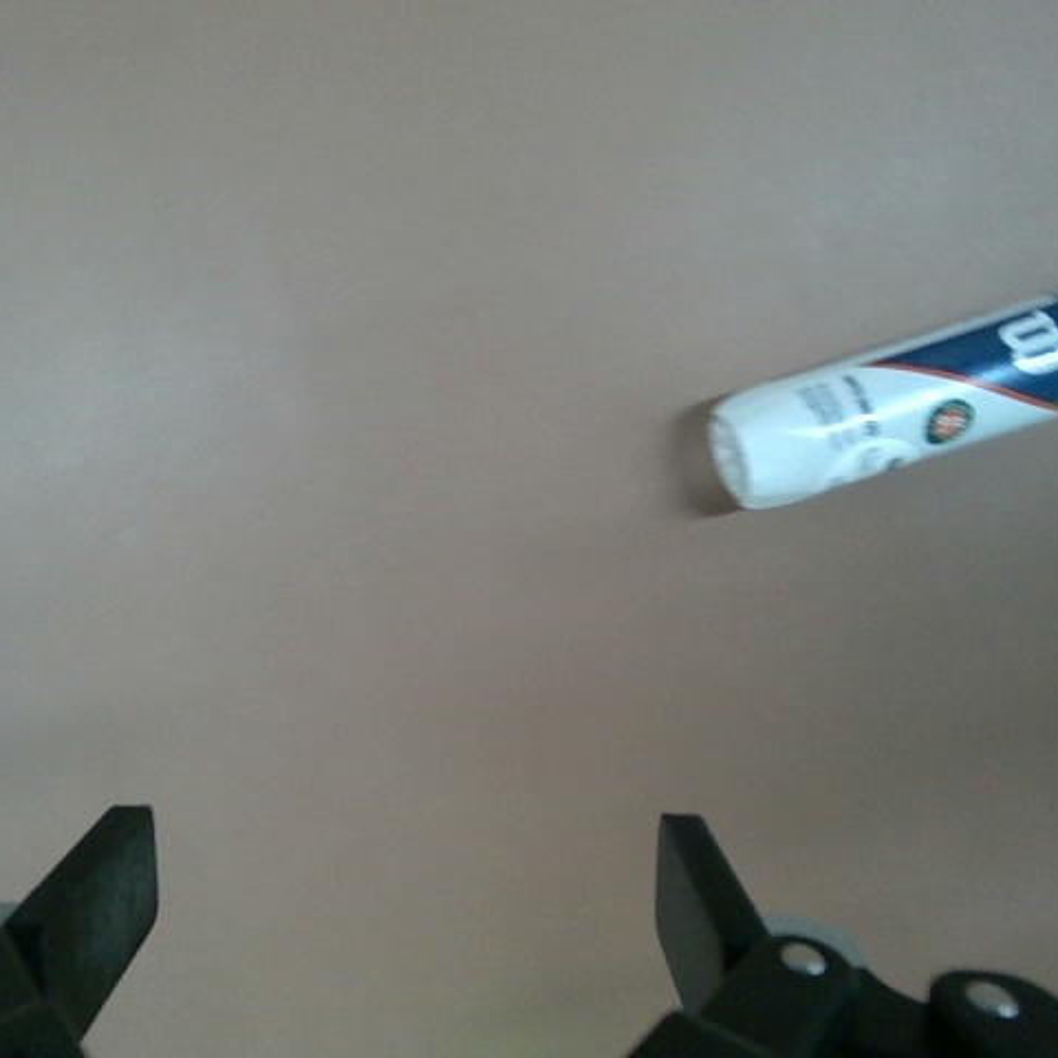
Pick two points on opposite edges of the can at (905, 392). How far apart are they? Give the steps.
Physical size ~ 7.0 cm
Edges: (891, 346), (926, 457)
Apparent size = sqrt((926 - 891)**2 + (457 - 346)**2) = 116 px
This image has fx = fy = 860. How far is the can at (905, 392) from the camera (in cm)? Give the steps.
Distance from the camera = focal length * physical size / apparent size = 860 * 7.0 / 116 = 51.9 cm
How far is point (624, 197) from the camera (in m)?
0.534
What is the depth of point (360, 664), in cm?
58.4
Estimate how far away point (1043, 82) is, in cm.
52.9
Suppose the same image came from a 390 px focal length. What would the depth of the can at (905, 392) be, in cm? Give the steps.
Distance from the camera = focal length * physical size / apparent size = 390 * 7.0 / 116 = 23.5 cm
